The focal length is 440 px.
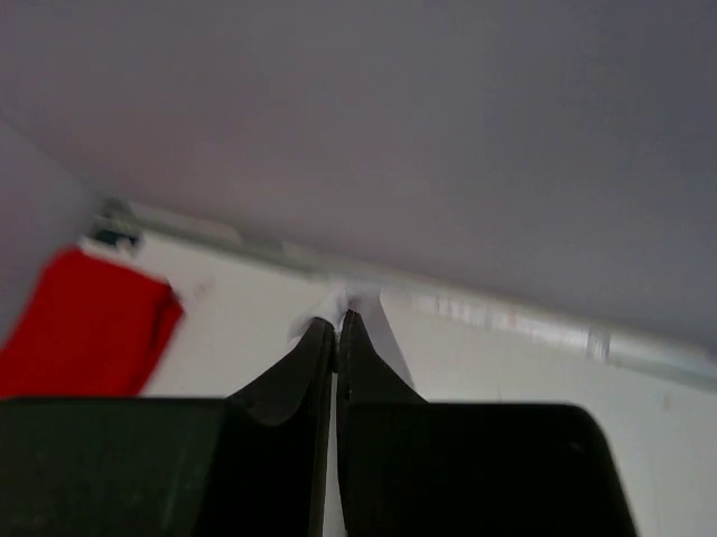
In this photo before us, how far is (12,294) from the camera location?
2.107ft

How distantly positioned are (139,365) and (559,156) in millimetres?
514

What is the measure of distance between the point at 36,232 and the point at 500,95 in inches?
27.75

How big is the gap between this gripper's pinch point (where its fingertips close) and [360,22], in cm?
16.3

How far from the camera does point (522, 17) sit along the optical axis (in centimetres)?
18.8

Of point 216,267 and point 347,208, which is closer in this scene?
point 347,208

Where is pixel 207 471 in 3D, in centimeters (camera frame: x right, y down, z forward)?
(-1.1, 1.4, 3.1)

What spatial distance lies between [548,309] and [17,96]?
60.7 cm

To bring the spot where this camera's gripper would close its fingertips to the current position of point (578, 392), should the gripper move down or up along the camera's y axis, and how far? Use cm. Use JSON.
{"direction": "down", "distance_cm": 9.2}

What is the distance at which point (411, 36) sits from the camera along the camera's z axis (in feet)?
0.710

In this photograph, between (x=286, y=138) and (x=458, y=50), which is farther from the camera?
(x=286, y=138)

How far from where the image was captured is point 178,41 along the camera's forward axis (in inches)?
11.36

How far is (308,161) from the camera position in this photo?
0.354 metres

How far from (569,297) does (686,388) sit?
130 millimetres

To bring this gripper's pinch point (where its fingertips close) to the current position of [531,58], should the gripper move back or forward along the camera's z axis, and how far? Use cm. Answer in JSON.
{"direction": "forward", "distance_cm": 5.2}

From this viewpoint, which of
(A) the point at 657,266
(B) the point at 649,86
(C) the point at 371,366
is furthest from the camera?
(A) the point at 657,266

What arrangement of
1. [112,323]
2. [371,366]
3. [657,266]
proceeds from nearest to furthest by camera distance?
[371,366] < [657,266] < [112,323]

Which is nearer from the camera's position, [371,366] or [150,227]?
[371,366]

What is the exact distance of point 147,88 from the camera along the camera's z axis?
0.355 metres

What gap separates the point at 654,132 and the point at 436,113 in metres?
0.110

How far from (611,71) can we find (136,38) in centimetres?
29.9

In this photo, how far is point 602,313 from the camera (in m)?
0.390

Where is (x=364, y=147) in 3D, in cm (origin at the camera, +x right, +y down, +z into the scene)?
(0.4, -9.0, 30.7)

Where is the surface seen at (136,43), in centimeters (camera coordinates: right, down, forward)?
(-15.8, -16.5, 30.8)

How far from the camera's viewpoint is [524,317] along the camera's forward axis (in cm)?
44.7

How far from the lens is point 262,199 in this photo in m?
0.454

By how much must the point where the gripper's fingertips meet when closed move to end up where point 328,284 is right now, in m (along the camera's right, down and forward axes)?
(-0.031, -0.005, 0.394)
